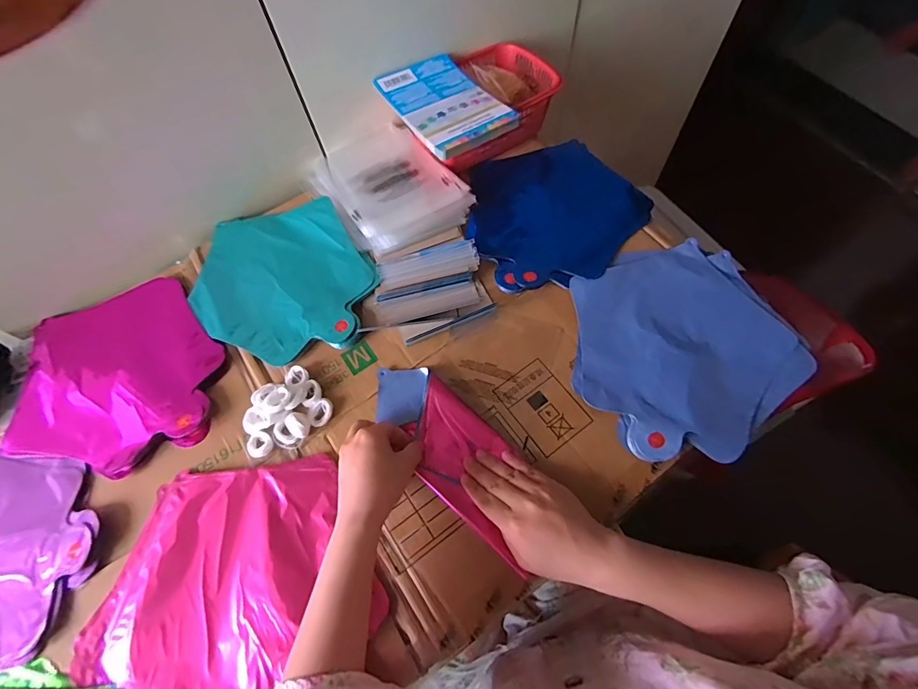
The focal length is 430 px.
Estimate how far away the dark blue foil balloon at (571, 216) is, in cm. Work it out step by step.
Endpoints: (469, 216), (651, 216)
Real size ~ 23.6 cm
Size in the image = 651 - 469 = 182 px
Distance = focal length * real size / size in the image = 430 * 23.6 / 182 = 55.8 cm
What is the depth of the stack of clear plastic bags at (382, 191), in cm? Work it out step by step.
Endpoints: (355, 140), (429, 238)
Real size ~ 17.2 cm
Size in the image = sqrt((429 - 355)**2 + (238 - 140)**2) = 123 px
Distance = focal length * real size / size in the image = 430 * 17.2 / 123 = 60.1 cm
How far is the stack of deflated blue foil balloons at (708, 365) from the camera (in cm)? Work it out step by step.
Endpoints: (574, 361), (816, 361)
Real size ~ 26.8 cm
Size in the image = 816 - 574 = 242 px
Distance = focal length * real size / size in the image = 430 * 26.8 / 242 = 47.6 cm
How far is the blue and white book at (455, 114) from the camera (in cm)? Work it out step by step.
Endpoints: (373, 80), (518, 123)
Real size ~ 19.2 cm
Size in the image = sqrt((518 - 373)**2 + (123 - 80)**2) = 151 px
Distance = focal length * real size / size in the image = 430 * 19.2 / 151 = 54.7 cm
